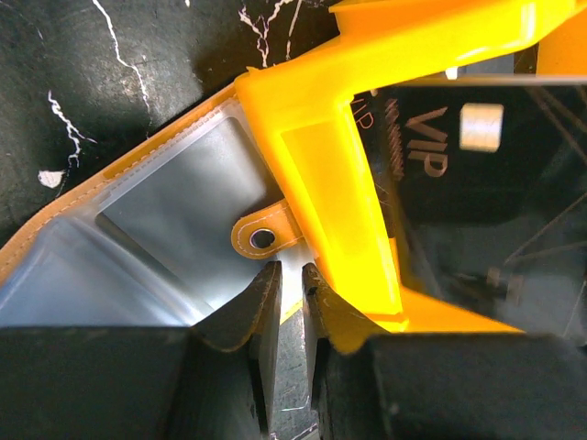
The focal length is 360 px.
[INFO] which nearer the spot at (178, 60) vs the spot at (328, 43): spot at (178, 60)
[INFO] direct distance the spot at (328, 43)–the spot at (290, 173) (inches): 2.2
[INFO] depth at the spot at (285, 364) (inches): 7.5
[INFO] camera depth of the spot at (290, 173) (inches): 4.2
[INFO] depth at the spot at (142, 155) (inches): 4.3
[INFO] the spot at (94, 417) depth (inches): 1.1
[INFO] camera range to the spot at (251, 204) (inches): 5.3
